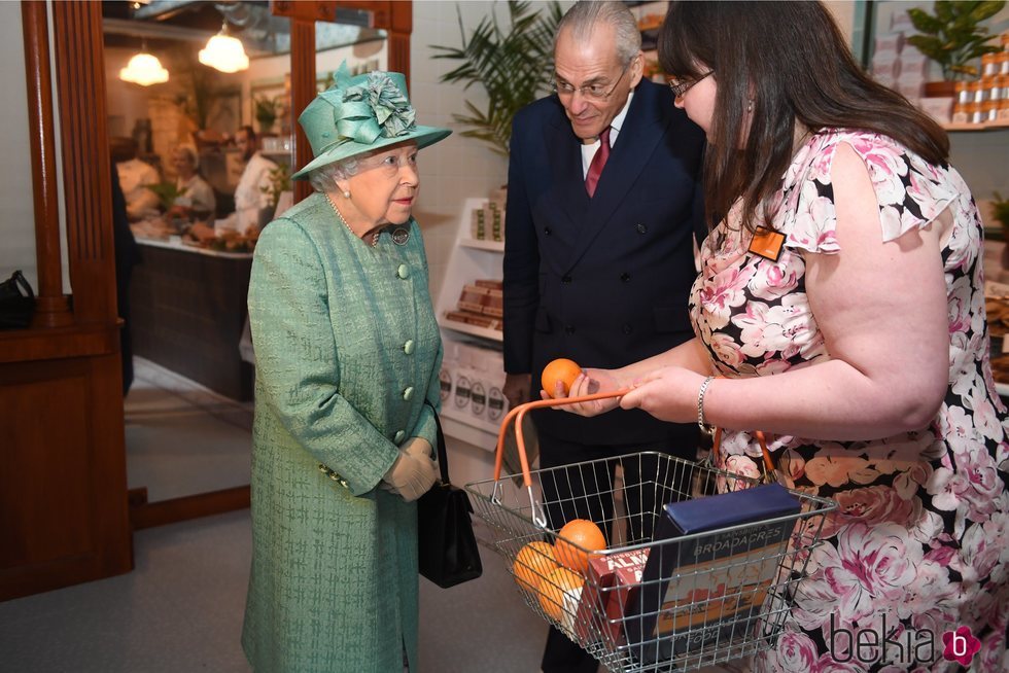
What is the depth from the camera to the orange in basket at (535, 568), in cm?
120.8
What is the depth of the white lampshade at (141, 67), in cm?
367.6
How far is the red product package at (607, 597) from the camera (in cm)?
112.9
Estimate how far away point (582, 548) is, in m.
1.254
